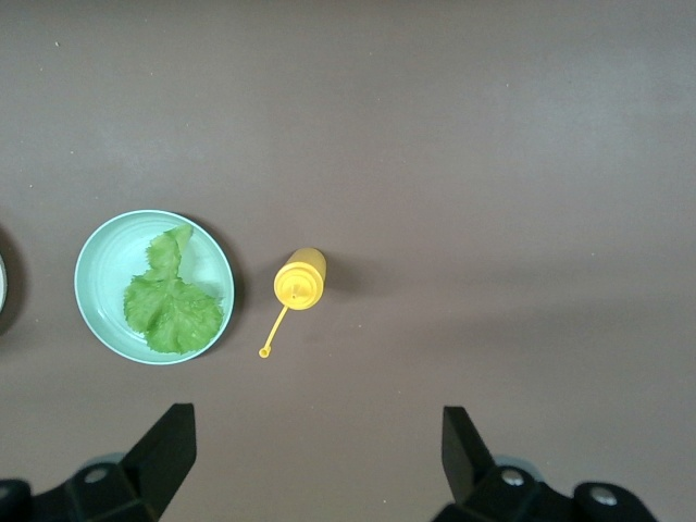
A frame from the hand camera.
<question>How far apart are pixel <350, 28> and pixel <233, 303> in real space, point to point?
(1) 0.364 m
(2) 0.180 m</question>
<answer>1</answer>
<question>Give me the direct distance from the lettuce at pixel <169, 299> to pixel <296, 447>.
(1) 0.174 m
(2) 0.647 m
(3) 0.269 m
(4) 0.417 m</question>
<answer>3</answer>
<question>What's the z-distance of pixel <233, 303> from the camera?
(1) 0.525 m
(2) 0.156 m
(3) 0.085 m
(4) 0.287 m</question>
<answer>1</answer>
